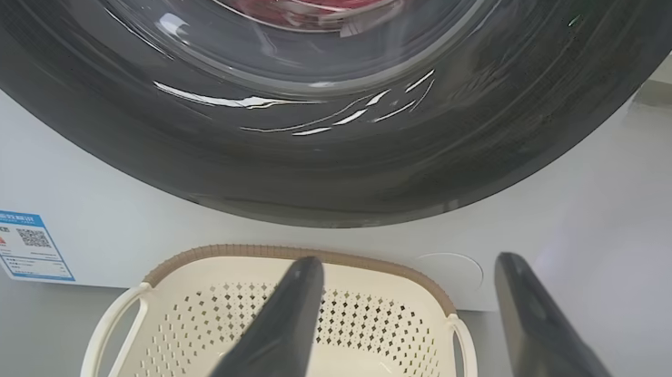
Which is at less depth: the surface at (x=66, y=26) or the surface at (x=561, y=62)?
Answer:
The surface at (x=561, y=62)
Which sits in front relative to the camera, the surface at (x=176, y=357) or the surface at (x=416, y=120)?
Answer:
The surface at (x=416, y=120)
Using depth, how far is the surface at (x=561, y=192) from the surface at (x=561, y=62)?
Answer:
~0.182 meters
